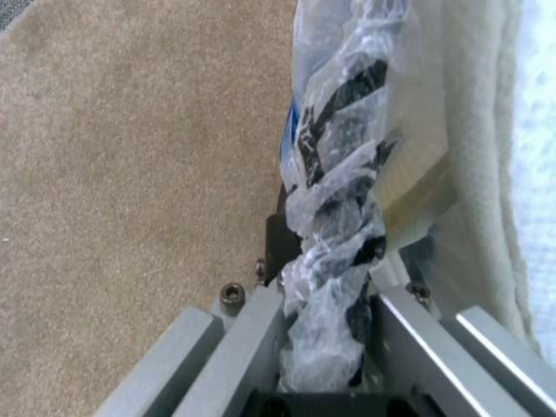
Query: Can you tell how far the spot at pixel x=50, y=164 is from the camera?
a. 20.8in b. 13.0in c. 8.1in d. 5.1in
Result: b
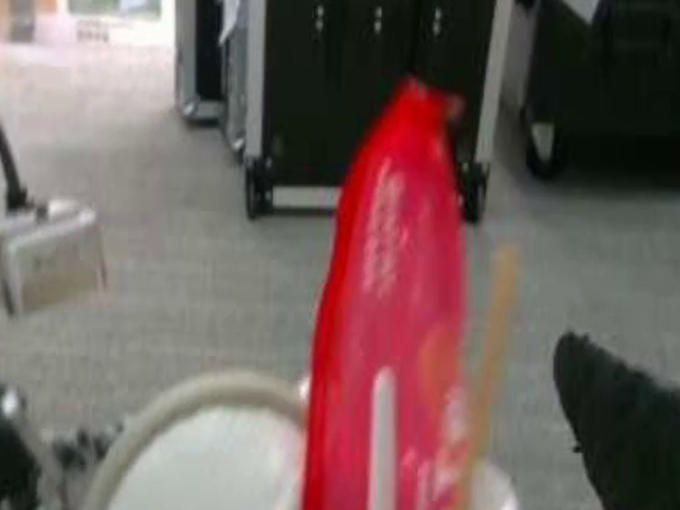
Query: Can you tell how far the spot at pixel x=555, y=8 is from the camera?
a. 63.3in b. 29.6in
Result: a
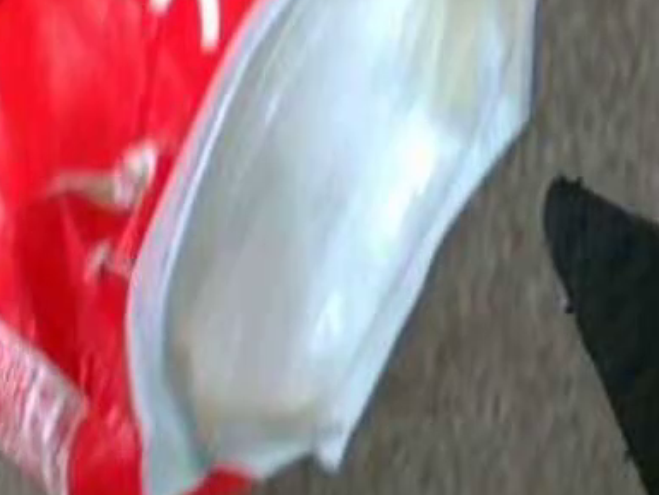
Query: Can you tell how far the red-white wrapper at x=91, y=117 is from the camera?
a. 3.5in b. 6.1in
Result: b
